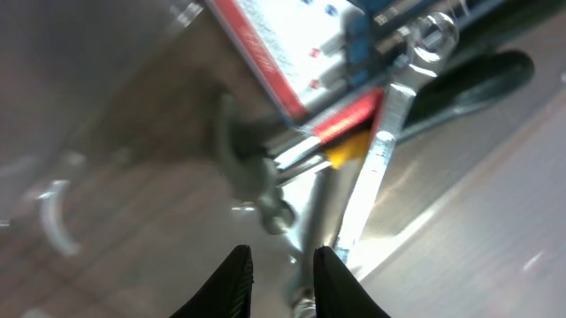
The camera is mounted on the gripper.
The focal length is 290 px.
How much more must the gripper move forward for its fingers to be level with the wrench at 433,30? 4.1 cm.
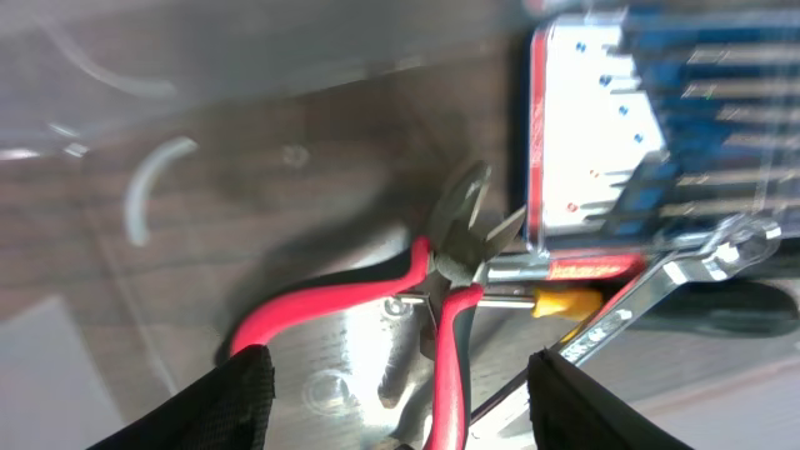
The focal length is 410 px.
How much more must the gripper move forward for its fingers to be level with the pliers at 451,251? 3.1 cm.
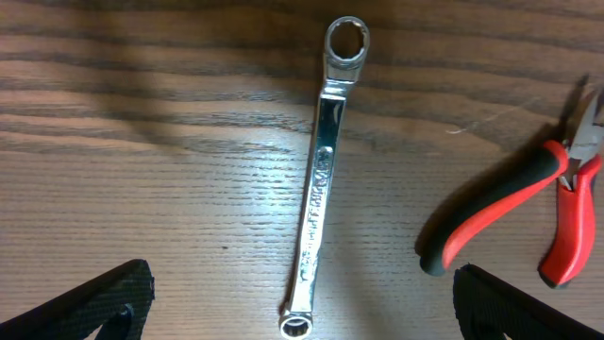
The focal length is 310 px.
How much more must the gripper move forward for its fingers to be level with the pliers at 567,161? 4.8 cm.
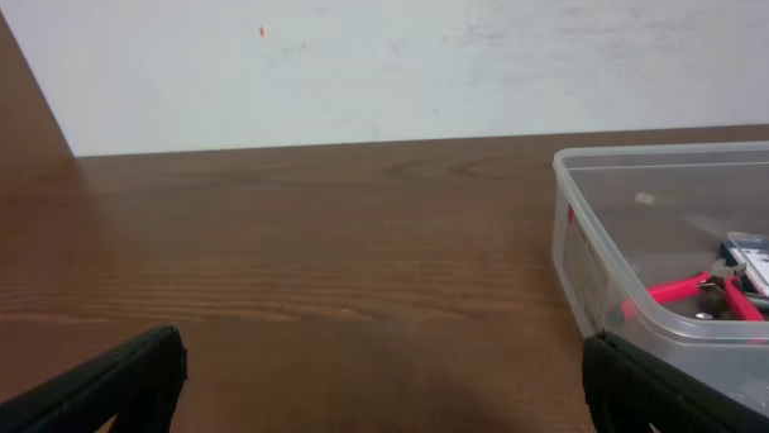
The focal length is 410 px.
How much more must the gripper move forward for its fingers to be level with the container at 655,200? 23.2 cm.
